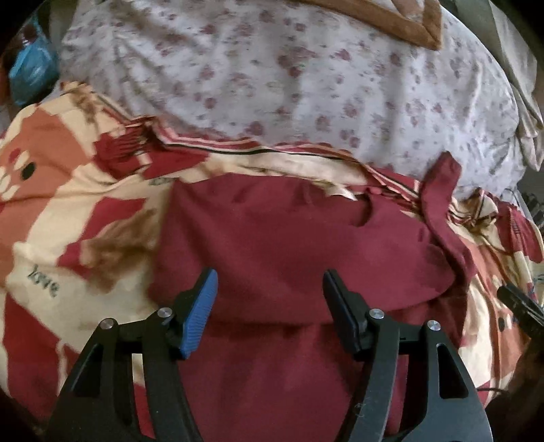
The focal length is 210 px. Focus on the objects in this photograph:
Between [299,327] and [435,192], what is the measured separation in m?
0.419

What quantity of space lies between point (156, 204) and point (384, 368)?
0.271 meters

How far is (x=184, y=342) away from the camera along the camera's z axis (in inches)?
2.44

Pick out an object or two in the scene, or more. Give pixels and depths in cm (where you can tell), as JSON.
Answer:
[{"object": "large white floral pillow", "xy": [289, 78], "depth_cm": 29.4}, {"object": "brown-edged cushion", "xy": [390, 20]}, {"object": "sleeve", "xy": [438, 197], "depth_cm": 35.2}, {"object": "blue bag", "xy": [30, 68]}, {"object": "small dark red garment", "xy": [289, 238], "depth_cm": 20.5}]

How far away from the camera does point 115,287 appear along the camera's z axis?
0.159 meters

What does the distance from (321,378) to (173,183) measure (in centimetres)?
25.3

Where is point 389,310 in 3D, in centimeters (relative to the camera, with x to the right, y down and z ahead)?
(12.4, 9.1, 17.7)

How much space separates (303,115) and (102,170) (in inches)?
13.63

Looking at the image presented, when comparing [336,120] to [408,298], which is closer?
[408,298]

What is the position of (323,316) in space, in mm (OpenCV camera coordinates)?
(45, 79, 160)

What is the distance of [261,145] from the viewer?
32.5cm

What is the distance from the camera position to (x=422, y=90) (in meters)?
0.288

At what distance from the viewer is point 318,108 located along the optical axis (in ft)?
1.029

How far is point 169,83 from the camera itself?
0.288 m

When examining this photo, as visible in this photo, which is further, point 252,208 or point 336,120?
point 336,120

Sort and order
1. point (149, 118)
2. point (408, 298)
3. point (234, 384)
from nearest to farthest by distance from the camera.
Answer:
point (234, 384) → point (408, 298) → point (149, 118)

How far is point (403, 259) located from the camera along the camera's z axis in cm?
21.6

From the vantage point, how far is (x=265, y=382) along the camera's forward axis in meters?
0.127
